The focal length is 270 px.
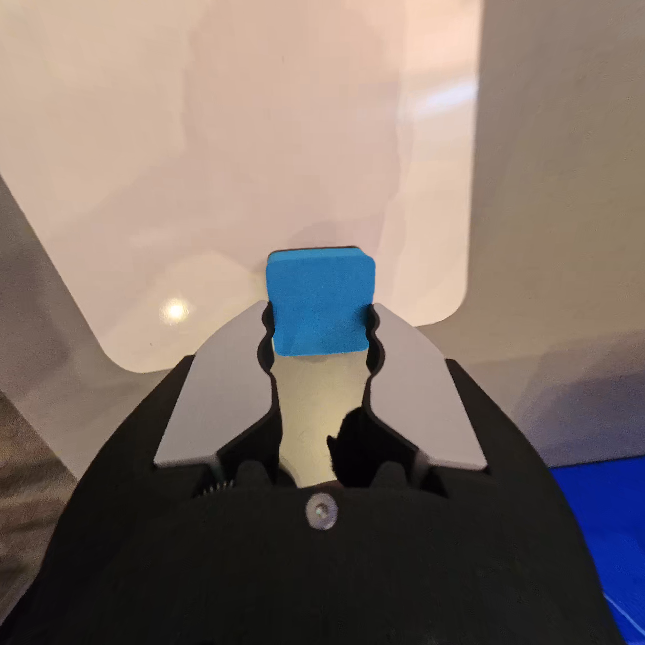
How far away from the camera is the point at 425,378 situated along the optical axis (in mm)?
85

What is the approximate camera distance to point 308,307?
12.8 cm

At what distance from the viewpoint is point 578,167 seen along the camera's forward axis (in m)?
0.140

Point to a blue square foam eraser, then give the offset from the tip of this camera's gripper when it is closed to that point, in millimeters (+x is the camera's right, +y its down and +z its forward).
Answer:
[319, 300], offset (-1, -2, -18)

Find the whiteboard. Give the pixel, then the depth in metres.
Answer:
[226,139], 0.130 metres

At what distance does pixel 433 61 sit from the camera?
121 millimetres

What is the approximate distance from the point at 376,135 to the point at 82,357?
217 millimetres

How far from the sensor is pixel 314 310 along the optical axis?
0.423ft

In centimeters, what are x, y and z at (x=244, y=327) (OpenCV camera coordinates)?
(-3.0, 0.2, 10.6)

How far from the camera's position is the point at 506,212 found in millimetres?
148

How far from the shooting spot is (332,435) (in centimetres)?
20.9

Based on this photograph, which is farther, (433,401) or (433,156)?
(433,156)

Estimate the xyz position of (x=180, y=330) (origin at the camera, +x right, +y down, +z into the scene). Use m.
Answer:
(-0.089, 0.005, 0.168)

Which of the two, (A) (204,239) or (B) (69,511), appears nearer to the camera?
(B) (69,511)

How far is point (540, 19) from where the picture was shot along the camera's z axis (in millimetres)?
116

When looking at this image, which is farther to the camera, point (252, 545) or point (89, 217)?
point (89, 217)

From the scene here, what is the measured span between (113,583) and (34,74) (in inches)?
7.47

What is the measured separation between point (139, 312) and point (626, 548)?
0.337 meters

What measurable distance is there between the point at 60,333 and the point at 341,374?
7.00 inches
